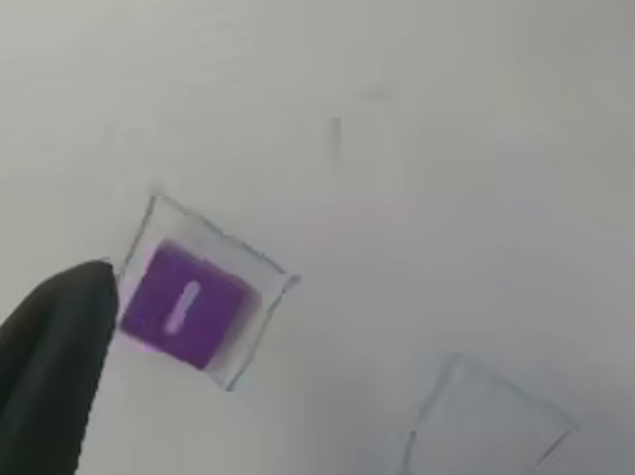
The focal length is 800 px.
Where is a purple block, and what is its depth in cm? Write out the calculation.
Position in the image: (190, 297)
Opposite edges: (141, 284), (231, 329)
Size in pixels = √((231 − 141)² + (329 − 284)²) = 101 px
Real size ≈ 3.1 cm
Depth = focal length × real size / size in pixels = 800 × 3.1 / 101 = 24.6 cm
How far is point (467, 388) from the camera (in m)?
0.273
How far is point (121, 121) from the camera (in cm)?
24.3
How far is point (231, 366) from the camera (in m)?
0.264
